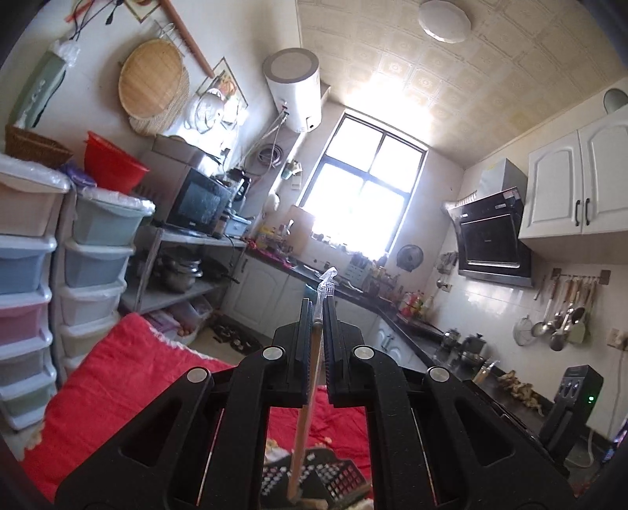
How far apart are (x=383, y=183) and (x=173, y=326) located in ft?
8.28

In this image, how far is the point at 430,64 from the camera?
1.35m

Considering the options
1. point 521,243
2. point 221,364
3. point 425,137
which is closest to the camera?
point 221,364

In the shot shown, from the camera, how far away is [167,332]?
38.85 inches

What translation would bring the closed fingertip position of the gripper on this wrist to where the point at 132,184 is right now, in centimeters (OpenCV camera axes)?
(-62.0, -26.0, 50.9)

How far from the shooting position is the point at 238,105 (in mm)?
1482

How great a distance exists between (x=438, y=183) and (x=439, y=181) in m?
0.02

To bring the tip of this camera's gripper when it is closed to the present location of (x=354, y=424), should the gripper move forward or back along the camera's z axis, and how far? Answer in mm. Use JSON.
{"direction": "forward", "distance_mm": 401}

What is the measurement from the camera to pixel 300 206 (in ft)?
8.68

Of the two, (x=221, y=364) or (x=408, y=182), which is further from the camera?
(x=408, y=182)

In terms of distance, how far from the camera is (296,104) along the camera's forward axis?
67.43 inches

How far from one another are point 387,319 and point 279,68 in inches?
80.65

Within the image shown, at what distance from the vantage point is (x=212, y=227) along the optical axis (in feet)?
3.97

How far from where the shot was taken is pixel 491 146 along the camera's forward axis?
6.077ft

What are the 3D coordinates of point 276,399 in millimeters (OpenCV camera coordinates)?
(-12, 48, 66)

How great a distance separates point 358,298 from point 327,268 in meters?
0.60

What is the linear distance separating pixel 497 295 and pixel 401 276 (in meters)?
1.22

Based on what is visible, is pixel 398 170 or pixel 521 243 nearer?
pixel 521 243

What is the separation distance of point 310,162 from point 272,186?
0.60 m

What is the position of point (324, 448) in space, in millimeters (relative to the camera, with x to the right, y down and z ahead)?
(15, 274, 251)

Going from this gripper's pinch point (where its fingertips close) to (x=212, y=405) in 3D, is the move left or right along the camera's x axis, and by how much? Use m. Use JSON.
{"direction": "left", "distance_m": 0.033}

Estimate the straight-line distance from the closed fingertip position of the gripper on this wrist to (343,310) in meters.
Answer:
1.92

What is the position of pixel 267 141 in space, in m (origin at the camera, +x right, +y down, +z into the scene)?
(-0.433, -1.020, 2.082)

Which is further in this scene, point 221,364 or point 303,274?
point 303,274

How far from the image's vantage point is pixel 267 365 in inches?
2.89

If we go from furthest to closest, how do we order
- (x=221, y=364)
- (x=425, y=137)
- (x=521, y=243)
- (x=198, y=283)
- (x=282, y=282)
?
(x=425, y=137) → (x=282, y=282) → (x=198, y=283) → (x=521, y=243) → (x=221, y=364)

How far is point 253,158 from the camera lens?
2118 mm
